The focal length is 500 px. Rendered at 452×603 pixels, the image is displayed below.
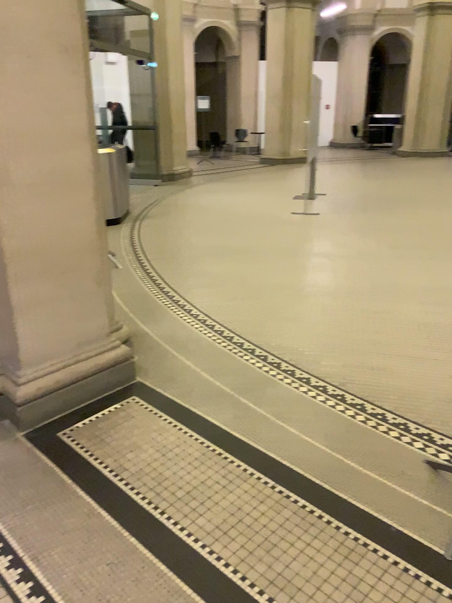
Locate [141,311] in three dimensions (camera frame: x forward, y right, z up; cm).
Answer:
(405, -68, -13)

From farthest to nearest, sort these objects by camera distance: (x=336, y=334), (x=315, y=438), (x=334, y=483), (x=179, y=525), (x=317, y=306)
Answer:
(x=317, y=306)
(x=336, y=334)
(x=315, y=438)
(x=334, y=483)
(x=179, y=525)

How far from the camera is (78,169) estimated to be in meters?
2.51

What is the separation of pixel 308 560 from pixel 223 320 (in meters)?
2.21

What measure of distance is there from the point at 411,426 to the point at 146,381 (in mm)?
1501

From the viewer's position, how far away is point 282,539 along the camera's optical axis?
188cm

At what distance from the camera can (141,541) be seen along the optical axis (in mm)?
1876

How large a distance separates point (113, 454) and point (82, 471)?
0.16m

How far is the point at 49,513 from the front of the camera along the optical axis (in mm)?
2012

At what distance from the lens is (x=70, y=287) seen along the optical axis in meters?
2.64

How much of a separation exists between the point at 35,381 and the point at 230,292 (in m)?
2.17

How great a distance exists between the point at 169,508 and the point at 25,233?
56.1 inches

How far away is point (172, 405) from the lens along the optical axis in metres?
2.75

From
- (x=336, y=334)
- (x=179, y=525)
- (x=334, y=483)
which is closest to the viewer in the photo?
(x=179, y=525)

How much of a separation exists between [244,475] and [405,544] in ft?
2.28

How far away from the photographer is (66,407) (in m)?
2.68

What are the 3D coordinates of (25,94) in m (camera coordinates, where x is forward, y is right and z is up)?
(2.24, -0.89, 0.90)

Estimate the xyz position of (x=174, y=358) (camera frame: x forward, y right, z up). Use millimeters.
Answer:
(3281, -333, -414)

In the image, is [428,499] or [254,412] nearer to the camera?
[428,499]

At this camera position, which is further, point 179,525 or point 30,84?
point 30,84

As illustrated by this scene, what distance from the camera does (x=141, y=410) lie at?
2715mm

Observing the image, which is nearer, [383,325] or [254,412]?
[254,412]

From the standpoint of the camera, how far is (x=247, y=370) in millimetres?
3131
